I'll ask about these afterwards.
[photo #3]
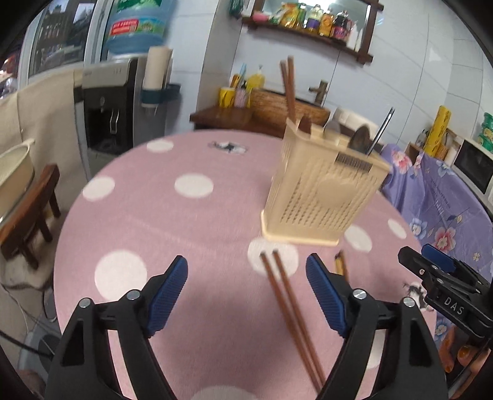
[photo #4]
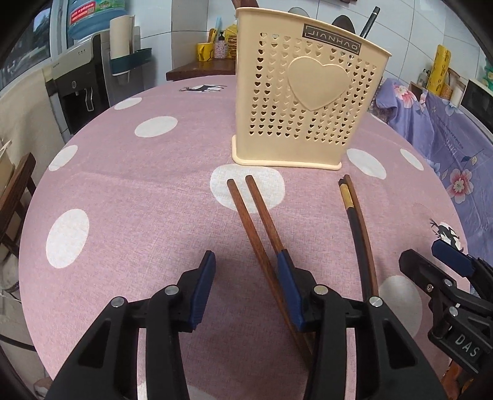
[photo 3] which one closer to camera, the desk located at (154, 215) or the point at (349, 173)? the point at (349, 173)
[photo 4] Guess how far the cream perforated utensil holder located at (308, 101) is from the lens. 5.5 inches
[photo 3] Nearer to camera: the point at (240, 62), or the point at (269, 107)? the point at (269, 107)
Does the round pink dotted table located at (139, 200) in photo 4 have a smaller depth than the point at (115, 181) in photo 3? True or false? true
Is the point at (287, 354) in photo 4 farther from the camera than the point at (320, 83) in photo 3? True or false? false
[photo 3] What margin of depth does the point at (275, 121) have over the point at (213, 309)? 21.1 inches
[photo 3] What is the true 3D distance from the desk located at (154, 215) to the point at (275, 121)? 25.0 inches
